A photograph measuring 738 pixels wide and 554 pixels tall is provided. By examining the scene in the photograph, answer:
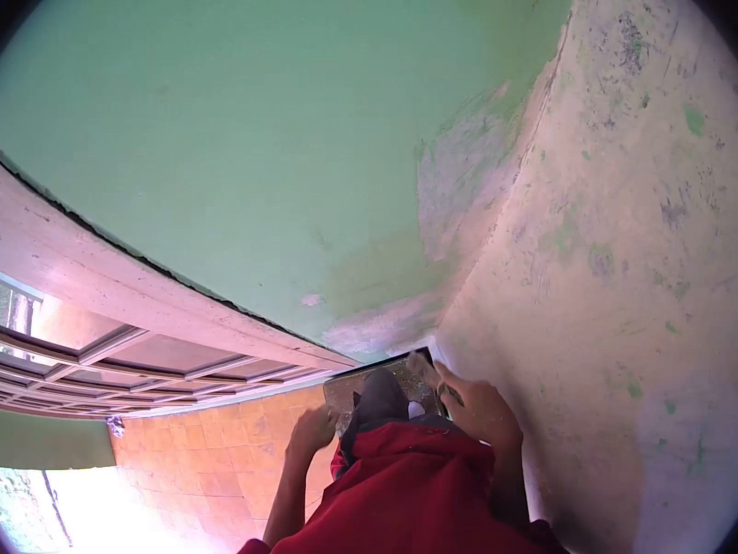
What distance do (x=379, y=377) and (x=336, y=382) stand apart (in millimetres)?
564

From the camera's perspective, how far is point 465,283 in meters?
0.486

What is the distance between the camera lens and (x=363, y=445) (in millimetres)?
460

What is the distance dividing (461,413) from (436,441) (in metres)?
0.140

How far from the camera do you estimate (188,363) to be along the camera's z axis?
0.531m

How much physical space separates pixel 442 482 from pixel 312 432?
0.732ft

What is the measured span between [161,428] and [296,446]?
81.55 inches

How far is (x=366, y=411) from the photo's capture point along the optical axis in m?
0.611

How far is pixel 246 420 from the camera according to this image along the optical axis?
1.563 m

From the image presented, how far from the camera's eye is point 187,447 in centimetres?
146.8

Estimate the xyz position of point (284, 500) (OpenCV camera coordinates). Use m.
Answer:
(-0.133, 0.349, 0.328)

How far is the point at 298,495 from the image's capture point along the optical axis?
13.55 inches

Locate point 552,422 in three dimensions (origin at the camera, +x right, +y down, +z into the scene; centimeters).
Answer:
(22.5, 17.3, 25.8)

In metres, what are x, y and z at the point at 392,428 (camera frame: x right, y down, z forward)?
(0.047, 0.303, 0.509)

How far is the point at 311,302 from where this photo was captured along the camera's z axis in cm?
36.6

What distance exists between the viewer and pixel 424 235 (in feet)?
0.931

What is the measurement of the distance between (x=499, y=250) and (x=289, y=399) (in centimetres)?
166.6
